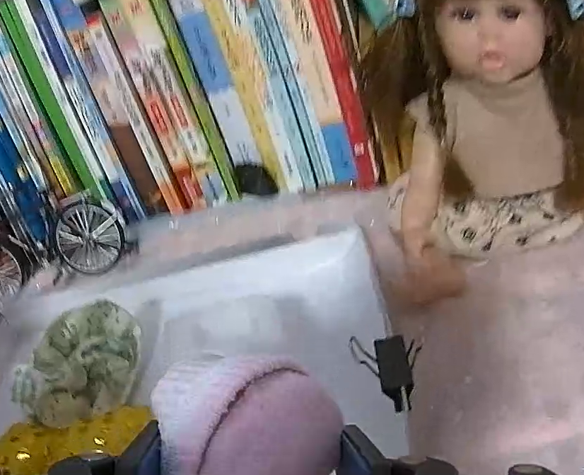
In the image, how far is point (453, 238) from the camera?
33.8 cm

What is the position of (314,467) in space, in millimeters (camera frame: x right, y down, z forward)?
(6, 55, 118)

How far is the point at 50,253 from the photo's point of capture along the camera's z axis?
1.488ft

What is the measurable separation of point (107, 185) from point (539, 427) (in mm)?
424

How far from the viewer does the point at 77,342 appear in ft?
0.952

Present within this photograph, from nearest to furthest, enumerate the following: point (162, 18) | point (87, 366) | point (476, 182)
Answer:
1. point (87, 366)
2. point (476, 182)
3. point (162, 18)

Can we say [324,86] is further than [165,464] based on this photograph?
Yes

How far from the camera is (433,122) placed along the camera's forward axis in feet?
1.070

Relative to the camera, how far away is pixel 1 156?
448 millimetres

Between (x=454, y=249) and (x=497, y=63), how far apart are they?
12.5 centimetres

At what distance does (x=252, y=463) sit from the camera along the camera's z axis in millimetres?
112

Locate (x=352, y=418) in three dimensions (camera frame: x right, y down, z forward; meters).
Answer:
(0.031, 0.089, 0.251)

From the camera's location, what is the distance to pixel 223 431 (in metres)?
0.114

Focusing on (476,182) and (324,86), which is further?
(324,86)

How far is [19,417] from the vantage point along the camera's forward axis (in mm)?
317

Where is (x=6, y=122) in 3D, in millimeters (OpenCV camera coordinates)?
(-256, -112, 425)

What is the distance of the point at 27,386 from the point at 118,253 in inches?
7.36

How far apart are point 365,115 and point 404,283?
0.511 feet

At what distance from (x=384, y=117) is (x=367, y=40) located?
3.14 inches

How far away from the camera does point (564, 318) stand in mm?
281

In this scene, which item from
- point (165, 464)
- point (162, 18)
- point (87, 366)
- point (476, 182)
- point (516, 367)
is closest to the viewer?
point (165, 464)

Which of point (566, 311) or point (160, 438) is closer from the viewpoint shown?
point (160, 438)

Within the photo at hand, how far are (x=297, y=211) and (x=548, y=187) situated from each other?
213 millimetres
